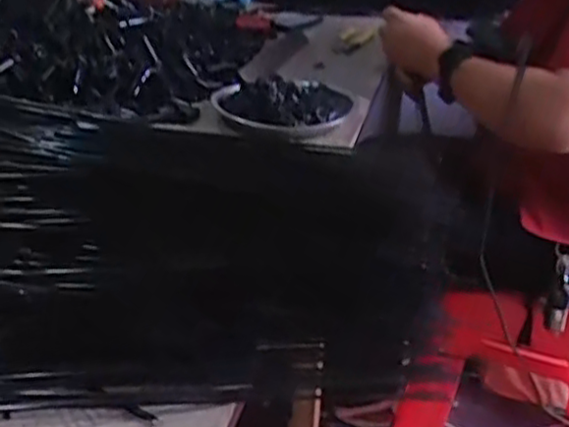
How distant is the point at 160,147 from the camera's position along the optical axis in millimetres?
501

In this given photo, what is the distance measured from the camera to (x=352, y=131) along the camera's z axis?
3.111ft

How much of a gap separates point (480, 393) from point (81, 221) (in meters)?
1.406

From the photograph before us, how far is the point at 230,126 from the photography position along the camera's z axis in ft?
2.851

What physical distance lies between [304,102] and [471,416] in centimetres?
99.7

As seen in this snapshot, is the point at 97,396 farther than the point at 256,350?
No

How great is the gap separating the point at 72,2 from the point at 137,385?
2.671 feet

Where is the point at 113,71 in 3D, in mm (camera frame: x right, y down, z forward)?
(-231, -192, 943)

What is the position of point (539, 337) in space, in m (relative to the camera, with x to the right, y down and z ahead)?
(0.419, 0.205, 1.176)

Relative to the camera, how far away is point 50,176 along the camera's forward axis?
19.11 inches

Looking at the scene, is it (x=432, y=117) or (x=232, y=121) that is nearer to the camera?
(x=232, y=121)

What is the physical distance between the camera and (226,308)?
495 millimetres

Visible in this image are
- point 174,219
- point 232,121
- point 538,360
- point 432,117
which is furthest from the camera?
point 538,360

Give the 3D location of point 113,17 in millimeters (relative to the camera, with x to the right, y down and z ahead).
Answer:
(-258, -296, 1054)

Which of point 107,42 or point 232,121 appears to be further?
point 107,42

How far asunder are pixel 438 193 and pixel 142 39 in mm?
507

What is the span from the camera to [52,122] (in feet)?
1.787

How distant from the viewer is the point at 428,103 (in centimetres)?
115.5

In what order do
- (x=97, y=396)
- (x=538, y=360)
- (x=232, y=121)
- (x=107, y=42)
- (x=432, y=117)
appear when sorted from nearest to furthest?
(x=97, y=396) < (x=232, y=121) < (x=107, y=42) < (x=432, y=117) < (x=538, y=360)

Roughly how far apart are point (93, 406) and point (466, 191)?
2.503ft

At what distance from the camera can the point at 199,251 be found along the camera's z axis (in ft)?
1.612

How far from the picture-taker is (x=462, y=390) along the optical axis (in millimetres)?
1626

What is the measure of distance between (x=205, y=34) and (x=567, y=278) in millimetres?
713
